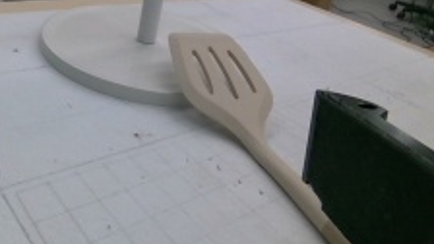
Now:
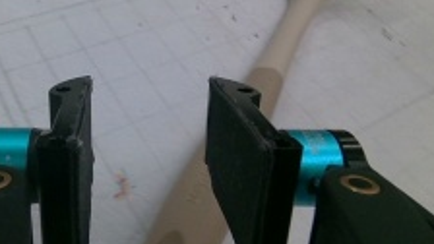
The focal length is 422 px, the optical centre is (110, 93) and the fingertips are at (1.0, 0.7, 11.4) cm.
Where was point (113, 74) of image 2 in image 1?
[127, 221]
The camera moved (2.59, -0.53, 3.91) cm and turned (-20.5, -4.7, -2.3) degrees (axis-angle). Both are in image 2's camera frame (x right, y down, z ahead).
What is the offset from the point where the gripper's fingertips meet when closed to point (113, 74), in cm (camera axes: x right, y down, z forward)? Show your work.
In image 1: (127, 221)
Lens distortion: small
With the camera's turn undone = (127, 221) rotated by (20.5, 4.7, 2.3) degrees = (159, 68)
Disparity in x = 159 - 113 = 46 px
Pixels from centre = 159 - 110 = 49 px
Depth = (focal length × move right - pixels from centre × move ahead) / disparity = (422 × 2.59 - 49 × 3.91) / 46 = (1092.98 - 191.59) / 46 = 901.39 / 46 = 19.6 cm
Right of the camera = (x - centre x) × depth / focal length = (113 - 110) × 19.6 / 422 = 0.1 cm
Down from the camera = (y - centre y) × depth / focal length = (74 - 93) × 19.6 / 422 = -0.9 cm
Offset = (right, down, depth) - fingertips = (0.1, -0.9, 19.6) - (1.0, 0.7, 11.4) = (-0.9, -1.6, 8.2) cm
Would closing now pinch that exact spot? no
